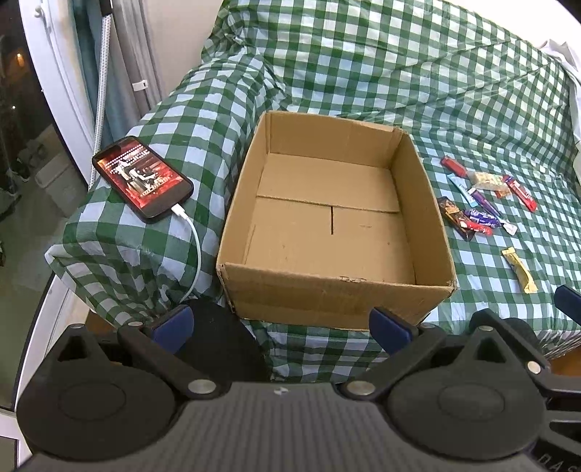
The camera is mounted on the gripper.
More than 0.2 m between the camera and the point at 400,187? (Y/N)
Y
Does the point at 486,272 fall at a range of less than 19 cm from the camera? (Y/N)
N
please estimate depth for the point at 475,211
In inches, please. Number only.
18.8
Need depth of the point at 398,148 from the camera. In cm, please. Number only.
48.1
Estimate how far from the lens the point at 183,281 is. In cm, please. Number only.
31.0
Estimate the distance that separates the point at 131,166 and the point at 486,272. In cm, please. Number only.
61.9
